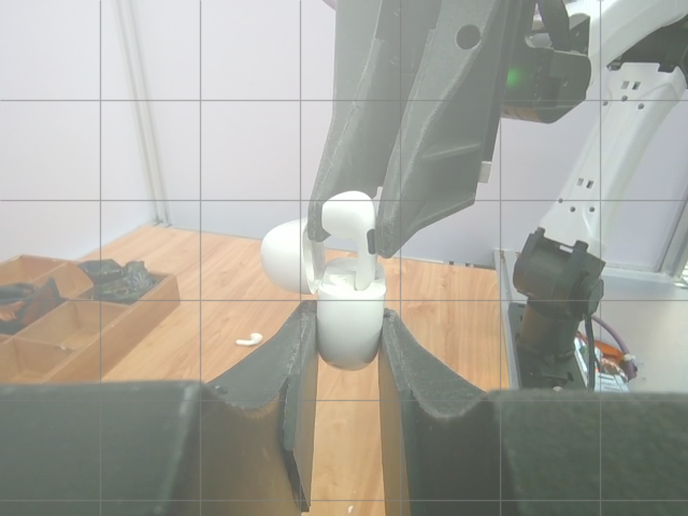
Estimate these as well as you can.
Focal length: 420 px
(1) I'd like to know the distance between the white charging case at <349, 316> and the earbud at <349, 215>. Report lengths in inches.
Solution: 1.1
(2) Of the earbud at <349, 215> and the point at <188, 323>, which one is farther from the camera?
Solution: point at <188, 323>
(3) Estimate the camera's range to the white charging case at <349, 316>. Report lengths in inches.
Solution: 4.6
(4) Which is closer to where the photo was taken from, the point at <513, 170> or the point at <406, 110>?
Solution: point at <406, 110>
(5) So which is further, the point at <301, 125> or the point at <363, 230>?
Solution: point at <301, 125>
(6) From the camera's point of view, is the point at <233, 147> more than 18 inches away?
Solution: Yes
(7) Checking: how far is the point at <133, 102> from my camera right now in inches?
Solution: 32.9
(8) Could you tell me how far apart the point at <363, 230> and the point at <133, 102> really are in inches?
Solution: 35.1
